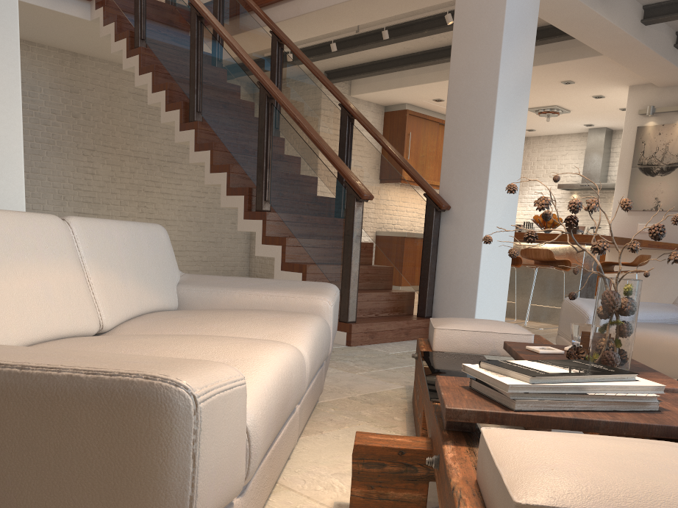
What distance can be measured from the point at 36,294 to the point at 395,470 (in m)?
1.08

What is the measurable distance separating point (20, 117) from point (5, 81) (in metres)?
0.13

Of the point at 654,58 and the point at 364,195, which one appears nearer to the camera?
the point at 364,195

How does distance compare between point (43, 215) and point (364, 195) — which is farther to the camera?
point (364, 195)

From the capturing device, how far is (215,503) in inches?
39.2

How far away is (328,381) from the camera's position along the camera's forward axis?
10.8ft

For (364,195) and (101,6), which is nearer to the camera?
(364,195)

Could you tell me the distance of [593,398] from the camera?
1.39m

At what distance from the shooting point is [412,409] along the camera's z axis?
280cm

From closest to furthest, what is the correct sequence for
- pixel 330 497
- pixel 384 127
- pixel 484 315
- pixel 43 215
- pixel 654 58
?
pixel 330 497 < pixel 43 215 < pixel 484 315 < pixel 654 58 < pixel 384 127

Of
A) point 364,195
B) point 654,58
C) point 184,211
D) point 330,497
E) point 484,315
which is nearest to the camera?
point 330,497

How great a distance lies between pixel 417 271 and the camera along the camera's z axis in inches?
208

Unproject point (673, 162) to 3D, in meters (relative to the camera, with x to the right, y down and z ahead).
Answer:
(3.98, -1.05, 7.95)

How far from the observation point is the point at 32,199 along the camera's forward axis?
8245mm

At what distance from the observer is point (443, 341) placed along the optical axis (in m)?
2.59

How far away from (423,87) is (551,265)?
141 inches

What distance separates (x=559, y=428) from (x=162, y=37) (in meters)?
5.95

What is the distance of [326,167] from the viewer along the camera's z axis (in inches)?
188

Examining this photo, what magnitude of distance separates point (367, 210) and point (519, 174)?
1284 millimetres

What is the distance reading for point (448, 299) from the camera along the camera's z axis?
201 inches

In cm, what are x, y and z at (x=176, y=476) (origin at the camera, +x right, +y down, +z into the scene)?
(-23, 32, 88)

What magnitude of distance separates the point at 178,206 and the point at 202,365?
29.2ft

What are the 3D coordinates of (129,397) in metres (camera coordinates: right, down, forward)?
(-0.29, 0.20, 0.88)
